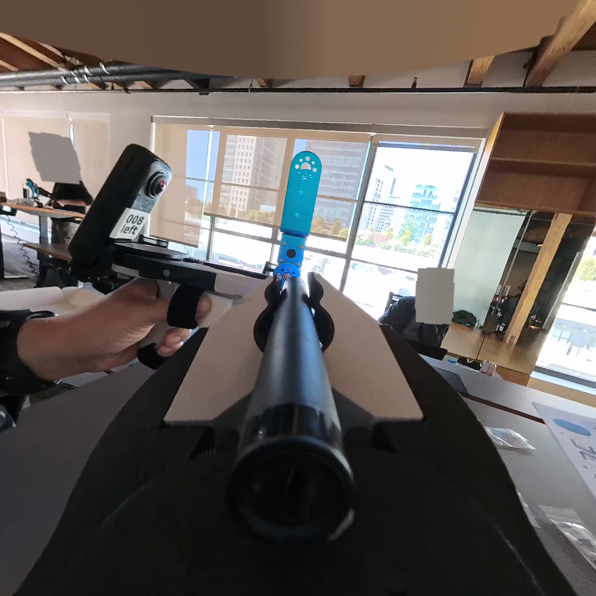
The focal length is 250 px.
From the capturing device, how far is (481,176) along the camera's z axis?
8.053 ft

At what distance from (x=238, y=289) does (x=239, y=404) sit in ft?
0.477

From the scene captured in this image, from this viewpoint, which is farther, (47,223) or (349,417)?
(47,223)

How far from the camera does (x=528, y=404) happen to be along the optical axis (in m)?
0.504

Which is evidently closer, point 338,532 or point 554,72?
point 338,532

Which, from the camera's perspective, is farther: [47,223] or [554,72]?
[47,223]

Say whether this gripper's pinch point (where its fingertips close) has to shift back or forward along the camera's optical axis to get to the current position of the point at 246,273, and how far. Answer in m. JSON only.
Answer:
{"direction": "forward", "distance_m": 0.110}

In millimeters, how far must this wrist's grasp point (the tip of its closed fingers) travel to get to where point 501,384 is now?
659

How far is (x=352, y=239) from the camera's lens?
11.678ft

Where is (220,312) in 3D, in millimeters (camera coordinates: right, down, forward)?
(-65, 12, 210)

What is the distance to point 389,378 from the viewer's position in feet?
0.243

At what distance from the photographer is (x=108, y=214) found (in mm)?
206

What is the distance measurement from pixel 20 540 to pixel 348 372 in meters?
0.261

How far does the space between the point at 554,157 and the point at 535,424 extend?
10.911 feet

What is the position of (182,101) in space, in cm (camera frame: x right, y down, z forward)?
(-177.9, -302.4, 385.8)

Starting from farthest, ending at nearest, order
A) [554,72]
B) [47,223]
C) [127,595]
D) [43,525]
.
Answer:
[47,223], [554,72], [43,525], [127,595]

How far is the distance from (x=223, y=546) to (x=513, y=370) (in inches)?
134.54

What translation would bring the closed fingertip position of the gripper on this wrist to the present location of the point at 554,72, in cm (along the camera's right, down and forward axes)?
(244.1, -213.7, 222.7)

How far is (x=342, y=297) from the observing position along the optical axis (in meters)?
0.111

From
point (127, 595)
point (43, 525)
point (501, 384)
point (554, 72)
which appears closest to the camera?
point (127, 595)

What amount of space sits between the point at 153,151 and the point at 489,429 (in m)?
5.492

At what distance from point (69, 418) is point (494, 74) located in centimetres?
399.3

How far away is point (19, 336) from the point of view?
18.9cm

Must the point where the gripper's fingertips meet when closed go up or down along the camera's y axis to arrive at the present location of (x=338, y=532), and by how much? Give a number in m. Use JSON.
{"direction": "down", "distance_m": 0.053}

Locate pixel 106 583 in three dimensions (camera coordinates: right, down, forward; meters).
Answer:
(-0.029, 0.043, 0.038)

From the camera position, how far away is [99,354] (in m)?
0.207

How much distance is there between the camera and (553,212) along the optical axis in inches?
91.14
